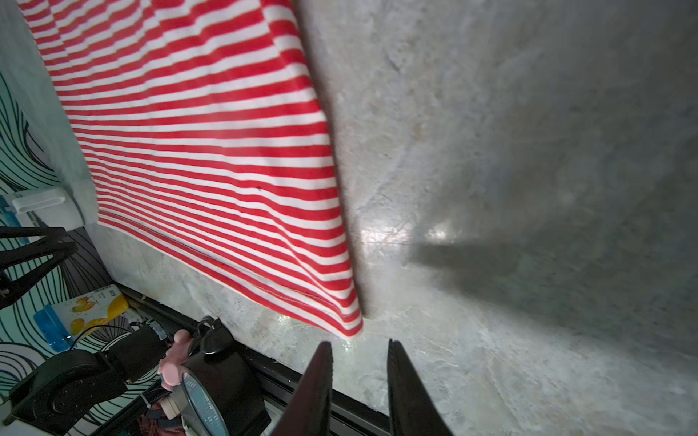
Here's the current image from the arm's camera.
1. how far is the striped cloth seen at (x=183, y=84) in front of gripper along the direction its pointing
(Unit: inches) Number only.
4.2
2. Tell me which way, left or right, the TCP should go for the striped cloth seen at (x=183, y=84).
left
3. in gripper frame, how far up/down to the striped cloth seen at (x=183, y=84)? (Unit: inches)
up: 3.4
